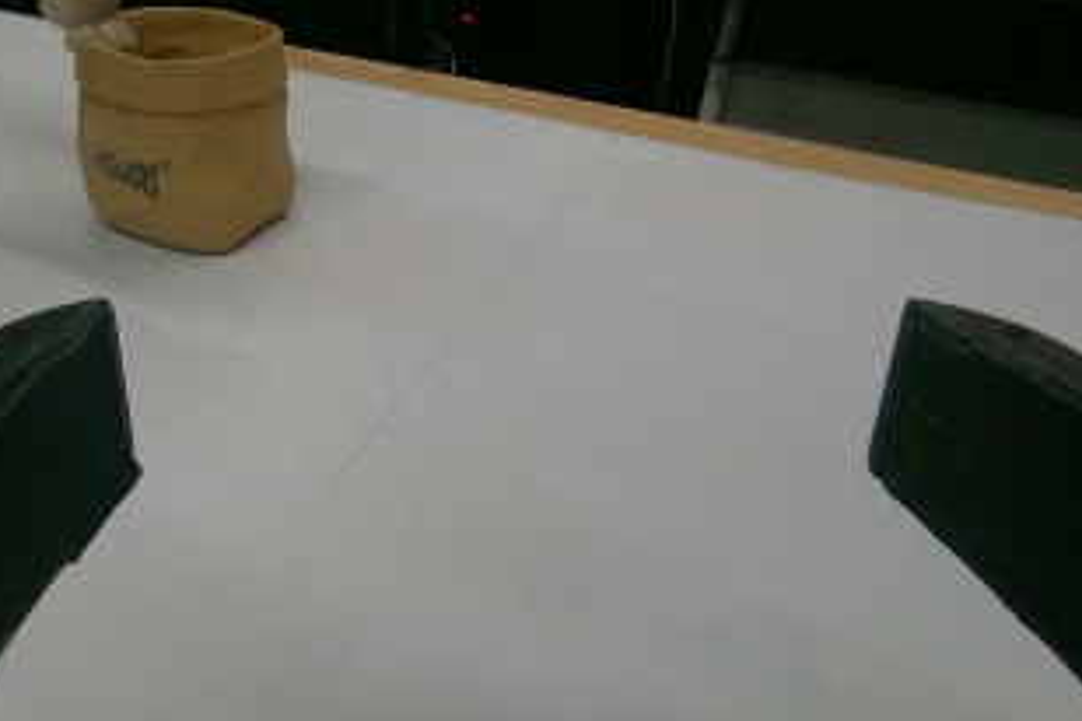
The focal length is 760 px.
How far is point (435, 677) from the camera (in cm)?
15.9
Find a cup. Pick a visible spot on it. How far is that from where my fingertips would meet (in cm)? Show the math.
Where the fingertips would meet: at (496, 348), depth ≈ 11.2 cm
Cup: at (183, 131), depth ≈ 26.8 cm
Ahead = object depth - fingertip depth = 26.8 - 11.2 = 15.6 cm
Right of the fingertips ≈ -9.8 cm
Down from the fingertips ≈ -6.8 cm
Distance = sqrt(ahead^2 + right^2 + down^2) = sqrt(15.6^2 + (-9.8)^2 + (-6.8)^2) = 19.6 cm
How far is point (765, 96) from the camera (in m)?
1.582
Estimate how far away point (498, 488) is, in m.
0.202
